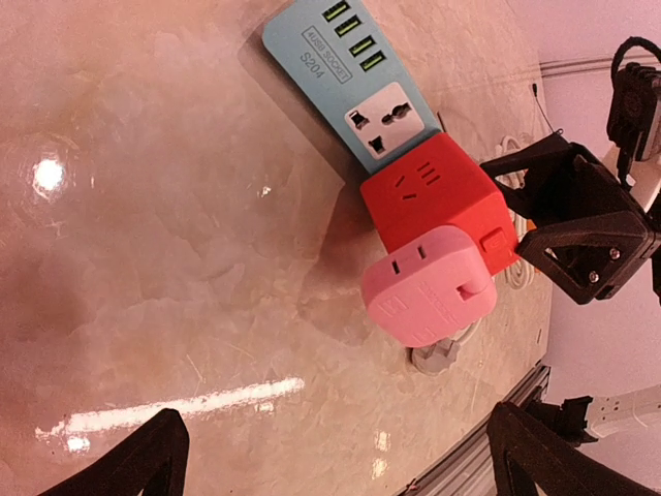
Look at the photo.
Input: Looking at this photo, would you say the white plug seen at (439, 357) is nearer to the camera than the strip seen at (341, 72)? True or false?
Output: false
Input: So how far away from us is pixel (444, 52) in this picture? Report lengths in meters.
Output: ~0.318 m
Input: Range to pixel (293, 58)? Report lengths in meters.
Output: ~0.165 m
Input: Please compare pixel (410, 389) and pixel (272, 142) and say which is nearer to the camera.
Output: pixel (272, 142)
